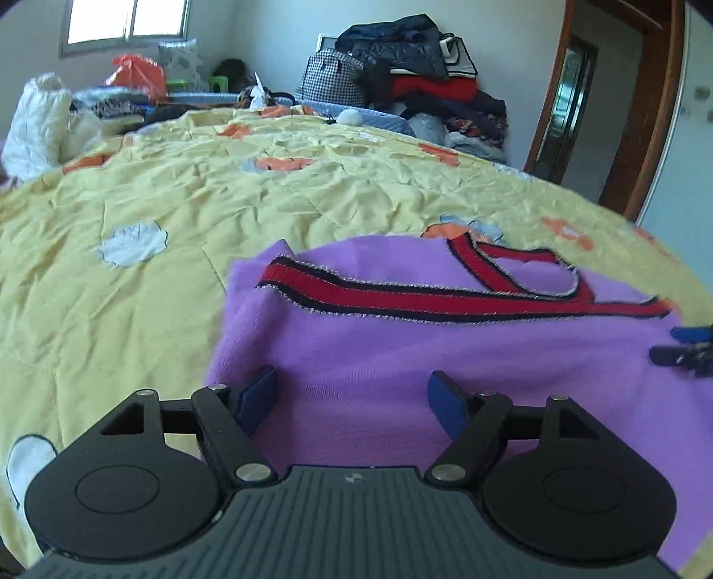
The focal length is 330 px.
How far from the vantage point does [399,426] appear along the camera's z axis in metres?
0.14

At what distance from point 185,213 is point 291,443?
0.784 ft

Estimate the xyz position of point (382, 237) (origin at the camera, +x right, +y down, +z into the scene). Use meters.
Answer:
(0.024, -0.051, 0.271)

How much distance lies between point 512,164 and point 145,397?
2.63 m

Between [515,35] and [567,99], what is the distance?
1890 millimetres

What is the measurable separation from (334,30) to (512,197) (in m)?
2.42

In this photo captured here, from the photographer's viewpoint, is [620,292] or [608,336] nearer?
[608,336]

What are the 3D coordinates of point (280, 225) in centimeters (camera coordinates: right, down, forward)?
(-6.3, -6.5, 28.0)

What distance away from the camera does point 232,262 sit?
0.757ft

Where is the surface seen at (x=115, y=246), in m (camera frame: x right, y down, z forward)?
(-0.196, -0.044, 0.222)

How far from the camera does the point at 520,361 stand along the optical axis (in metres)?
0.18

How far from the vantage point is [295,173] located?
0.38 metres

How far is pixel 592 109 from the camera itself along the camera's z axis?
2518 mm

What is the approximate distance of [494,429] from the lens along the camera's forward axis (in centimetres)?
7.9

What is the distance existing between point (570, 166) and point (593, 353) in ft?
13.57

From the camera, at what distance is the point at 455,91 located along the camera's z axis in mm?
1619

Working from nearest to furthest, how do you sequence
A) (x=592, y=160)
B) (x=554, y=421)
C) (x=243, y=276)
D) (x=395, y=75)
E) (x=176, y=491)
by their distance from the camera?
(x=176, y=491) → (x=554, y=421) → (x=243, y=276) → (x=395, y=75) → (x=592, y=160)

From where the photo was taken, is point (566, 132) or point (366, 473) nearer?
point (366, 473)

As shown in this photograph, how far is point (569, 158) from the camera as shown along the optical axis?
3.09m

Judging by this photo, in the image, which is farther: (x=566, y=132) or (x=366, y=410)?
(x=566, y=132)

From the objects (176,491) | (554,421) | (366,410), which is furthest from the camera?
(366,410)

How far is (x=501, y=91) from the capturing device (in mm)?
1857

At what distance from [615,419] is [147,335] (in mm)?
290
